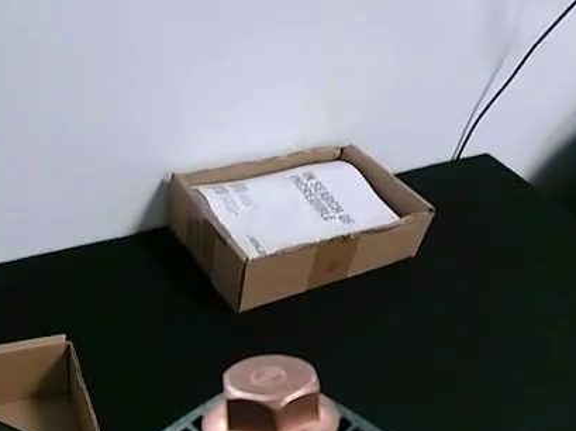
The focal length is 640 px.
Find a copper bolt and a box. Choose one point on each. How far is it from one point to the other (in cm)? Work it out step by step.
Copper bolt: at (273, 421), depth: about 10.1 cm
Box: at (251, 283), depth: about 42.7 cm
Gap in the image plane: about 4.8 cm
Depth gap = 42.7 - 10.1 = 32.6 cm
Distance = sqrt(gap in the image plane^2 + depth gap^2) = sqrt(4.8^2 + 32.6^2) = 33.0 cm
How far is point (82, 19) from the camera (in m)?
0.368
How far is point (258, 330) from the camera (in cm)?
43.7
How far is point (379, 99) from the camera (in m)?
0.573
